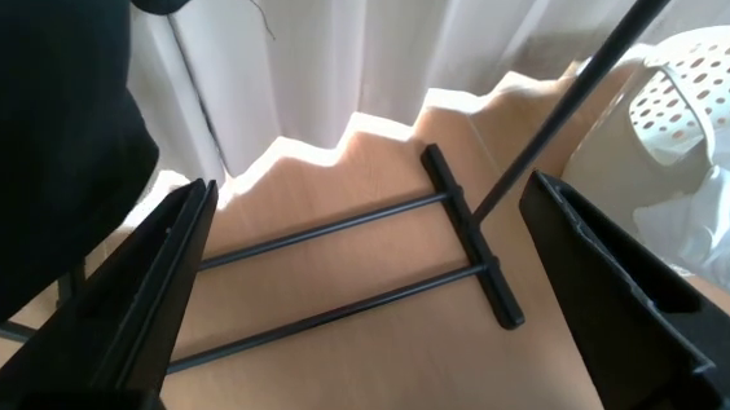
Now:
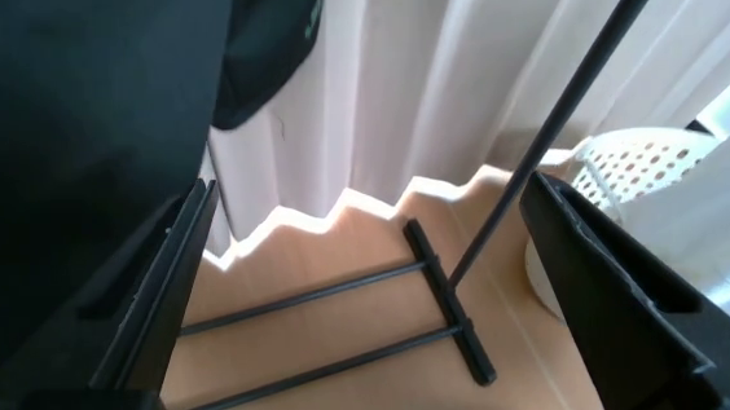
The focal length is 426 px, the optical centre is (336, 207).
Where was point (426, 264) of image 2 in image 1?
[447, 196]
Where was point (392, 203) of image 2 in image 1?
[409, 123]
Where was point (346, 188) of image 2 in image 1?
[355, 112]
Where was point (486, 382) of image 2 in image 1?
[512, 325]
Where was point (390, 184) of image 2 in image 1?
[406, 104]
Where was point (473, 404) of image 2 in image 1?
[497, 350]
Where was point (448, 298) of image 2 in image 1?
[472, 234]
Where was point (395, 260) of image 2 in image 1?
[412, 191]
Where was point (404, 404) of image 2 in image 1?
[421, 350]
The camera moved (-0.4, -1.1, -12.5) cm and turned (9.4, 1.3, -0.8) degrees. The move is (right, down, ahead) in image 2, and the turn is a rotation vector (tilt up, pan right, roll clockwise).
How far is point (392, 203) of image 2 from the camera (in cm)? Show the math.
Match in image 1: (409, 123)
Lens distortion: small
Without the rotation = (409, 123) rotated by (-9.4, -1.3, 0.8) degrees = (398, 195)
Shift in y = 195 - 203 = -8 px, too small to triangulate
Estimated depth ~ 111.5 cm
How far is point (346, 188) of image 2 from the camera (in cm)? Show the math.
Match in image 1: (355, 112)
Lens distortion: small
Without the rotation = (355, 112) rotated by (-9.4, -1.3, 0.8) degrees = (346, 184)
Shift in y = 184 - 188 = -4 px, too small to triangulate
Estimated depth ~ 108.8 cm
